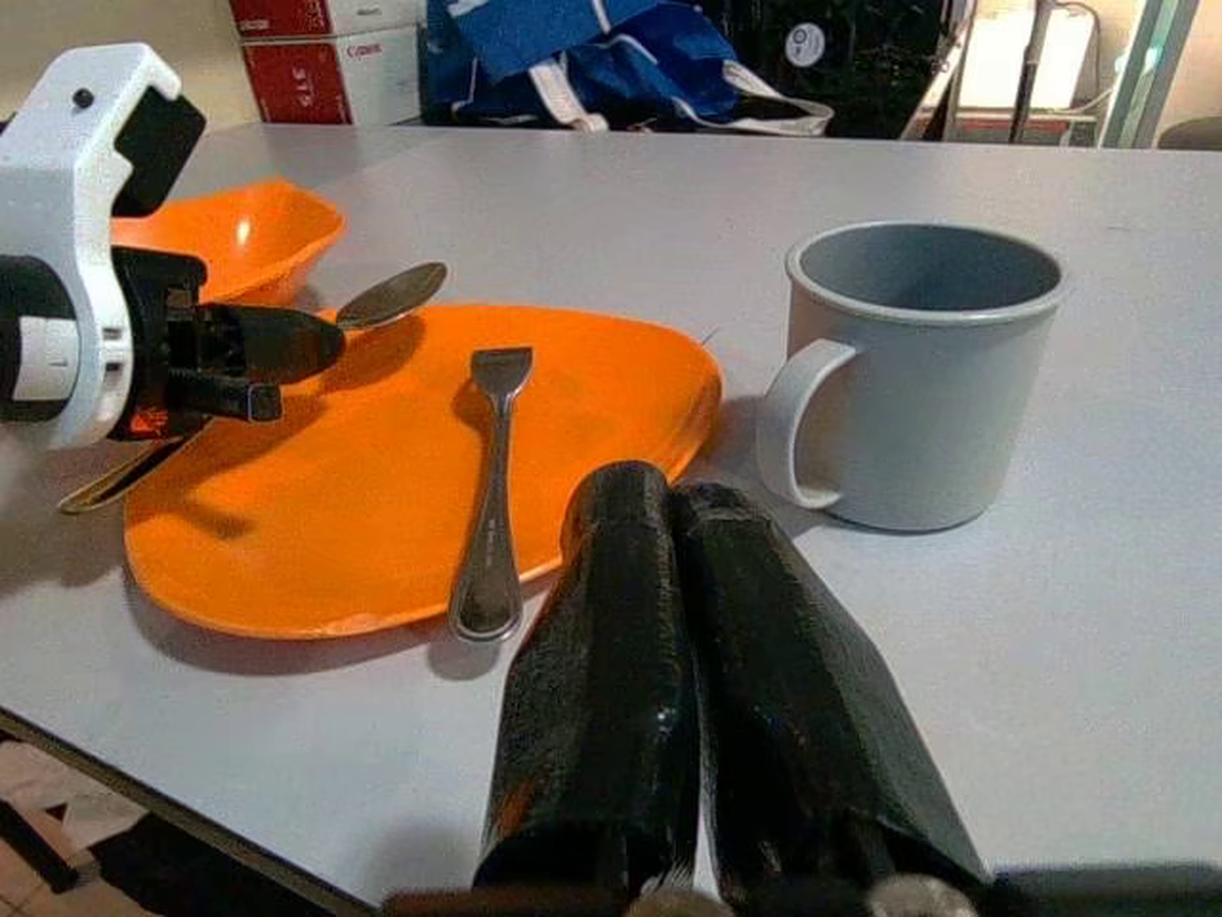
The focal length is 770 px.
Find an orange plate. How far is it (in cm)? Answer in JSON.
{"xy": [316, 524], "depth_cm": 27.0}
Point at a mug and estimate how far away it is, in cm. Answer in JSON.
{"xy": [888, 421], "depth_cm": 22.8}
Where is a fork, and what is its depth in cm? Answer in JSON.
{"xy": [485, 600], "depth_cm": 21.9}
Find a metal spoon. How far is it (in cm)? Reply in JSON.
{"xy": [388, 300], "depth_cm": 34.9}
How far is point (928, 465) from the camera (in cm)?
23.5
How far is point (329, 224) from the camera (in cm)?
40.2
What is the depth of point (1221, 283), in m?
0.39
